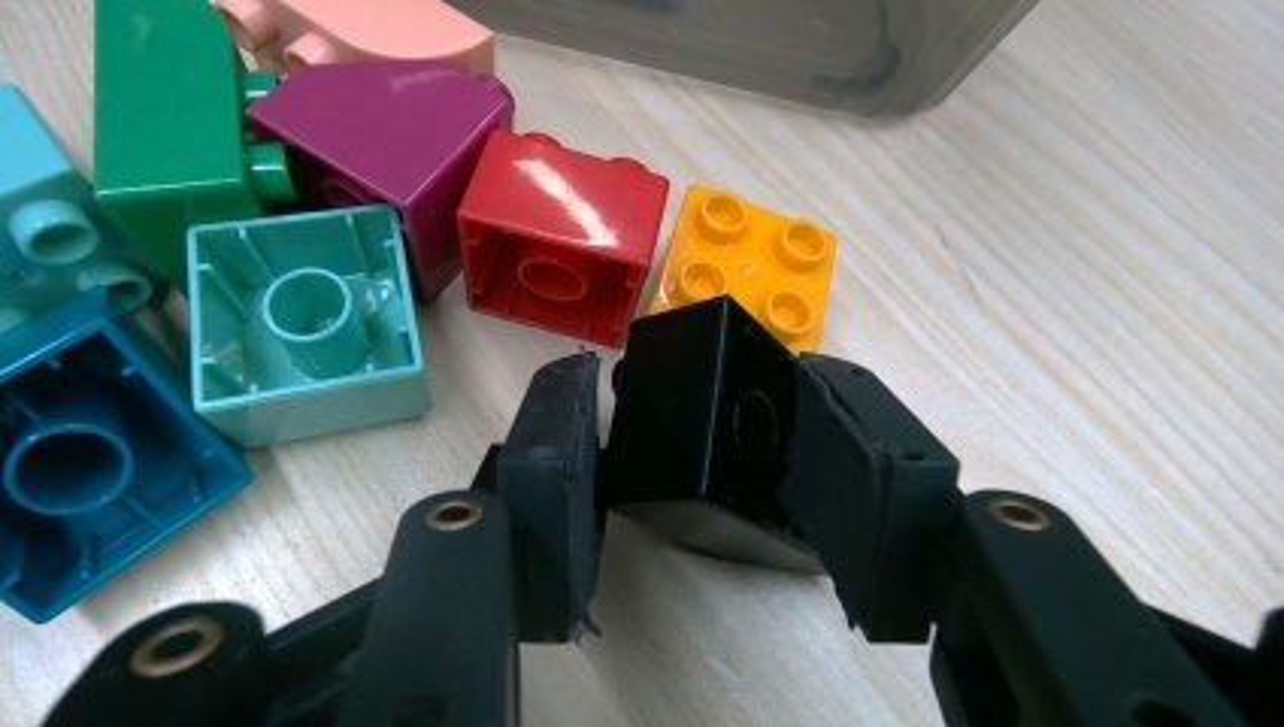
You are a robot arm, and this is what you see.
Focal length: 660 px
From the camera's view, which side of the black block at [713, 416] faces away from the magenta block at [386, 143], right or left, so a sideways reach there won't hit the magenta block at [386, 143]?
Answer: right
In image pixels, stepping by dx = x of the magenta block at [386, 143] minus x of the teal block at [83, 455] moves you which way, left or right?
Answer: right
Splitting the picture with one vertical line so the orange block at [752, 280] and the teal block at [83, 455] land on different sides, which side gets the orange block at [752, 280]: right or left?
Answer: right
Sweeping a ruler's edge bottom-to-top across the picture, which object does it meet first, the red block at [564, 231] or the green block at [152, 107]?
Answer: the red block
A tool is carried from the green block at [152, 107] straight over to the red block at [564, 231]. Does it head left or right in the picture?
Answer: right
In a coordinate system for this image where y increases upward, would the green block at [152, 107] get a lower y value than the orange block at [752, 280]?
Answer: no
